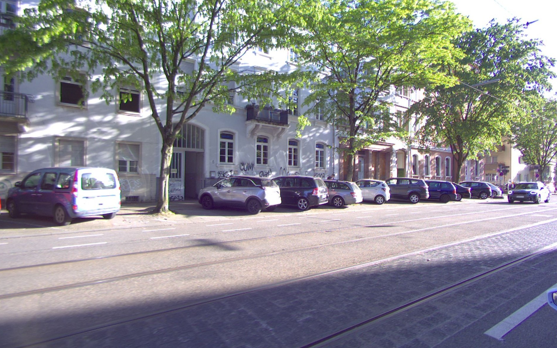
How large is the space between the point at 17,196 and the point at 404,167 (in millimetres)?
29355

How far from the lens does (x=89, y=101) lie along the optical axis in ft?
46.8

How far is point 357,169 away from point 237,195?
635 inches

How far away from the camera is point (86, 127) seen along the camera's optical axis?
14194 millimetres

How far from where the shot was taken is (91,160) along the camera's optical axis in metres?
14.3

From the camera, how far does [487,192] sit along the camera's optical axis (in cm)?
2621

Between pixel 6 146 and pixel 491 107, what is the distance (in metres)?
33.3

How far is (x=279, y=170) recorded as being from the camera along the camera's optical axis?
2071 cm

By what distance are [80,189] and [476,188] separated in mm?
29781

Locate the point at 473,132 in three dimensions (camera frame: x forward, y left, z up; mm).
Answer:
(22514, -15087, 3103)

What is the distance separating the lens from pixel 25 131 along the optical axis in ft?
42.5

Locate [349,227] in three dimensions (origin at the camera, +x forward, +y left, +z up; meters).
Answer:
(8.92, -2.20, -1.59)

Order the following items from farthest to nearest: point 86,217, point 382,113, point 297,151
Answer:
point 297,151 > point 382,113 > point 86,217

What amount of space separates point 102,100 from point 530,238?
17637 mm

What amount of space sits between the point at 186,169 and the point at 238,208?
325 inches

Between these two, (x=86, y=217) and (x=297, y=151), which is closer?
(x=86, y=217)

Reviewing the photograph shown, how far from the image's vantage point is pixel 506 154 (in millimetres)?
45593

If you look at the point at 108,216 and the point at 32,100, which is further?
the point at 32,100

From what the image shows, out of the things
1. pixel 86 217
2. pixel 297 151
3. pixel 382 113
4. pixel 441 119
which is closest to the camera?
pixel 86 217

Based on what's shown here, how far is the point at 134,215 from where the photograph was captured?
10879 mm

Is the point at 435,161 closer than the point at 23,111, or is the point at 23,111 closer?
the point at 23,111

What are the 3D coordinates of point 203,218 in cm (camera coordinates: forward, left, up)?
(1093, 282, -161)

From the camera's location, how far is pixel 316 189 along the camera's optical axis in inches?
555
